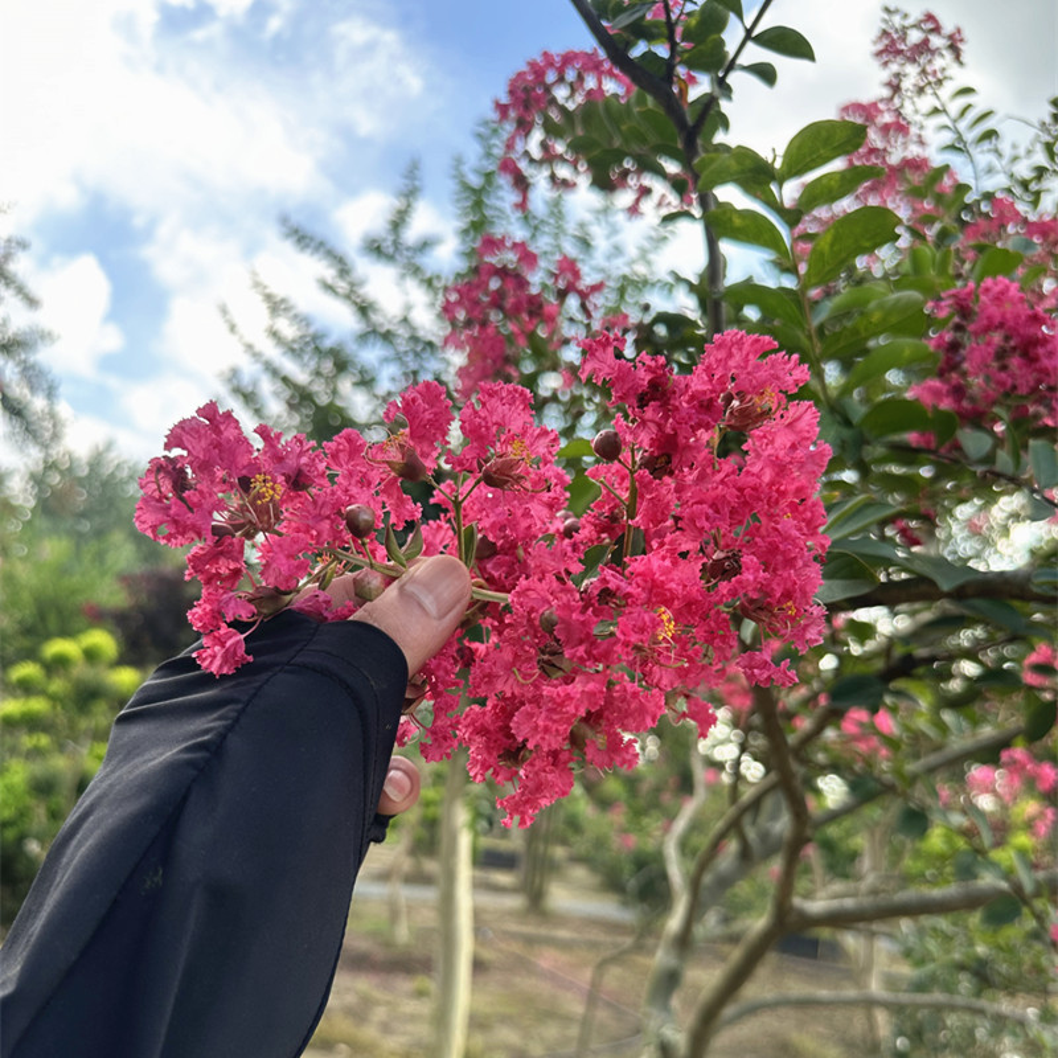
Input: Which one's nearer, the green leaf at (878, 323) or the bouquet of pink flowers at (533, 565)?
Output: The bouquet of pink flowers
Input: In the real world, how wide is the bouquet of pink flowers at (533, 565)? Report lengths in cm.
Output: 13.6 cm
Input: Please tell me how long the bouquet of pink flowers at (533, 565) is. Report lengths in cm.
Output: 19.3 cm
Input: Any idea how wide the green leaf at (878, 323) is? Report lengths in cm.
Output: 2.5 cm
